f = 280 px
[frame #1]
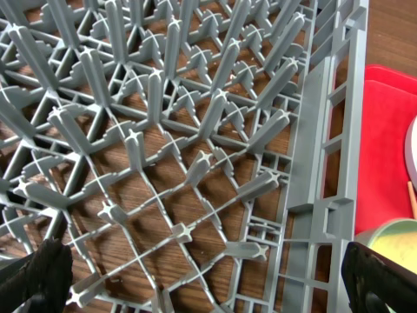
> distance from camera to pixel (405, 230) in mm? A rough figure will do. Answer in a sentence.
From the viewpoint of this photo, pixel (405, 230) is 249 mm away.
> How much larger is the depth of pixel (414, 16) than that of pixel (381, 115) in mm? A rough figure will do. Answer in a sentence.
Depth-wise, pixel (414, 16) exceeds pixel (381, 115) by 75 mm.
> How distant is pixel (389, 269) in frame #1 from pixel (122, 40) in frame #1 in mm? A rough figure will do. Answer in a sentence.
Measured in 3D, the distance from pixel (122, 40) in frame #1 to pixel (389, 269) in frame #1 is 269 mm.
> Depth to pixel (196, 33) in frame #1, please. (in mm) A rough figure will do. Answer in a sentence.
From the lens, pixel (196, 33) in frame #1 is about 317 mm away.
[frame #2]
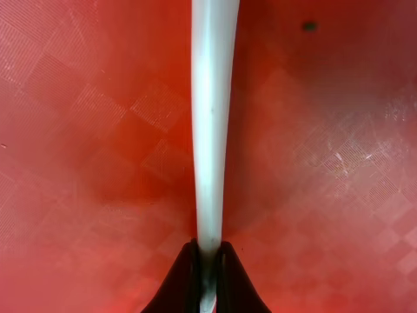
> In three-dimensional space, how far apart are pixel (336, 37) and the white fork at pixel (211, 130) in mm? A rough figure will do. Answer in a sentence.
Measured point to point, pixel (336, 37) and the white fork at pixel (211, 130) are 45 mm apart.
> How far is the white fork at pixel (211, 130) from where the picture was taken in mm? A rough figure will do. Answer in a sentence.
The camera is separated from the white fork at pixel (211, 130) by 81 mm.
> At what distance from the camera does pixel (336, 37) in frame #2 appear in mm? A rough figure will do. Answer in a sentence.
The camera is separated from pixel (336, 37) in frame #2 by 81 mm.
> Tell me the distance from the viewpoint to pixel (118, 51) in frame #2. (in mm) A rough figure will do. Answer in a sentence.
From the look of it, pixel (118, 51) in frame #2 is 73 mm from the camera.
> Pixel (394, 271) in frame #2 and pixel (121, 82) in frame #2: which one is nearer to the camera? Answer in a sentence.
Pixel (394, 271) in frame #2 and pixel (121, 82) in frame #2 differ in depth, and the closer of them is pixel (121, 82) in frame #2.
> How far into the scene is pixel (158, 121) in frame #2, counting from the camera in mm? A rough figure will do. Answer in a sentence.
The image puts pixel (158, 121) in frame #2 at a depth of 83 mm.
